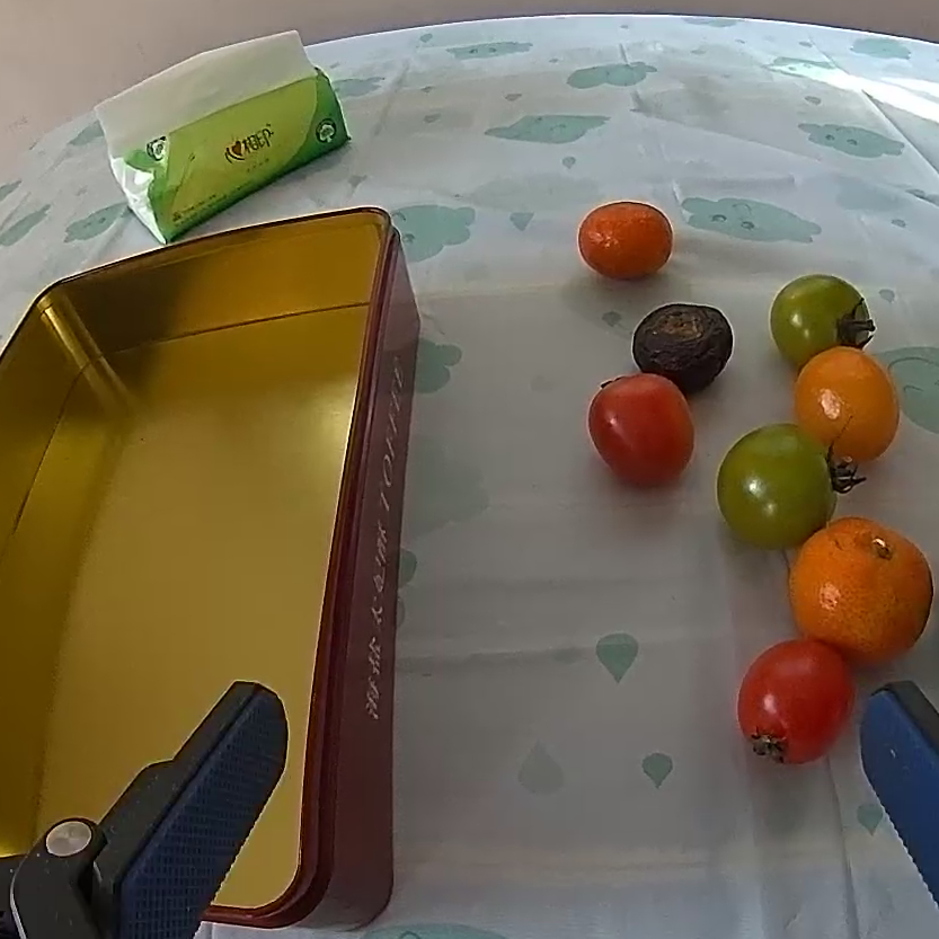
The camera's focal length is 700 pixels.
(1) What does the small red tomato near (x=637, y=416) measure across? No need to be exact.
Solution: about 0.03 m
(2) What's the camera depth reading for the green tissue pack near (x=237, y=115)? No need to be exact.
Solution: about 0.32 m
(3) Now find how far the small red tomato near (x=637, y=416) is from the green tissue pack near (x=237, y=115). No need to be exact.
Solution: about 0.30 m
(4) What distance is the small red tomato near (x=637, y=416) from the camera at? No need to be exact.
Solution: about 0.20 m
